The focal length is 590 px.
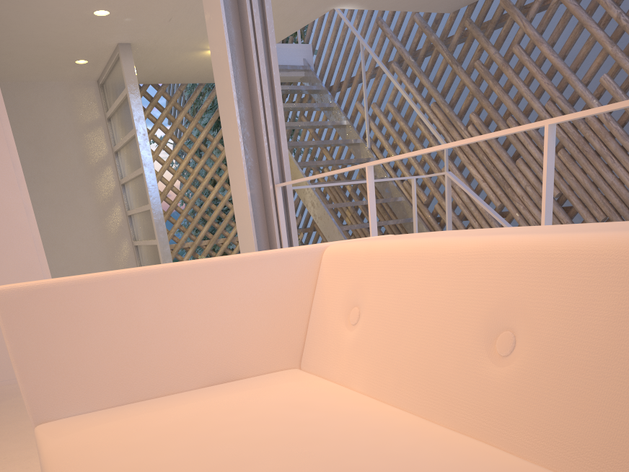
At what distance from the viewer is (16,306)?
638 millimetres

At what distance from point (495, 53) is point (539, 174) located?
55 centimetres

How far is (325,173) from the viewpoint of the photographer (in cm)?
177

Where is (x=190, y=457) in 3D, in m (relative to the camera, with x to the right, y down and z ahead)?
(-0.10, 0.17, 0.45)

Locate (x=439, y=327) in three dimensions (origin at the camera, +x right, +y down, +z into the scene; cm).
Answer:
(11, 8, 54)

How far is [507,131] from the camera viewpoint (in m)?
1.15

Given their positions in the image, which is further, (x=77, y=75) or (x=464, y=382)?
(x=77, y=75)

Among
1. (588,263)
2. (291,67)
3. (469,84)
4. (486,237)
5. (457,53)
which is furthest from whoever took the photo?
(457,53)

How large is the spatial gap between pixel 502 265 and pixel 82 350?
0.45m

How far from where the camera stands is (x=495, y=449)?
424 millimetres

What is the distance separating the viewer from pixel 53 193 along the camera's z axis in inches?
142

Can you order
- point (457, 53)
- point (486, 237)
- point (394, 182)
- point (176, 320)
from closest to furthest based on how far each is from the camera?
point (486, 237), point (176, 320), point (394, 182), point (457, 53)

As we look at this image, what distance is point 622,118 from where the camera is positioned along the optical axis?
2.53 metres

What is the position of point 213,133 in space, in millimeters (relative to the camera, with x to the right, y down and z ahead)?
(-759, -714, 5122)

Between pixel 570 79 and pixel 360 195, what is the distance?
1.52 metres

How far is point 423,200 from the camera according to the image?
11.1ft

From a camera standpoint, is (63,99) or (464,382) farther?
(63,99)

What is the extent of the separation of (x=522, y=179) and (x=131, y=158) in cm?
192

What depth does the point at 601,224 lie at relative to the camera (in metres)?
0.51

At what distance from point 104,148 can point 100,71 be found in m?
0.38

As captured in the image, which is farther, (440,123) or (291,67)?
(291,67)

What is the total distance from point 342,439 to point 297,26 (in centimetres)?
291

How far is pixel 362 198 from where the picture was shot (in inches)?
156
